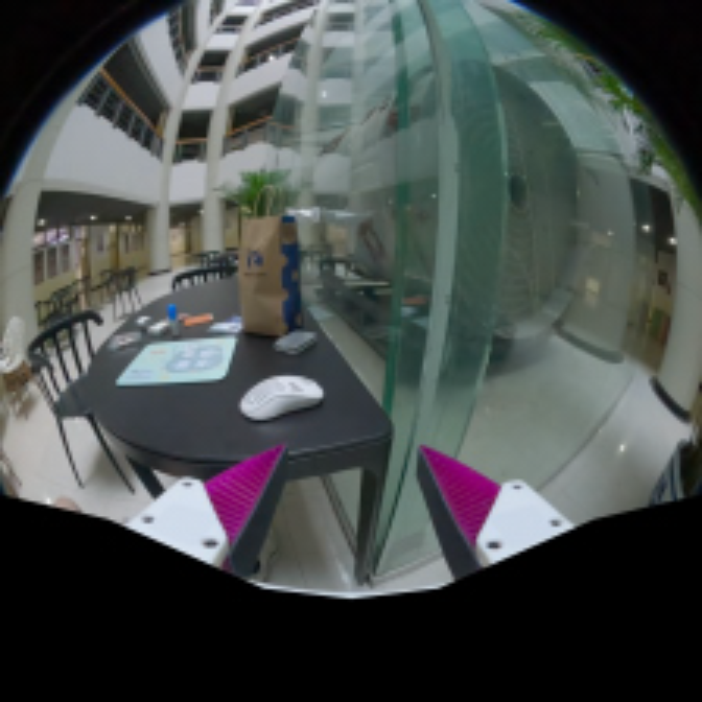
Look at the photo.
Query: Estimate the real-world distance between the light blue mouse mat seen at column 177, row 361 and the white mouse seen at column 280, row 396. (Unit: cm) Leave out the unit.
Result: 31.5
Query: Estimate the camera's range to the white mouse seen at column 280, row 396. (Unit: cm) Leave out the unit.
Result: 38.0
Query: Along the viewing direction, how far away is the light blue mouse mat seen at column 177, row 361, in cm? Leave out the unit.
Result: 51.5
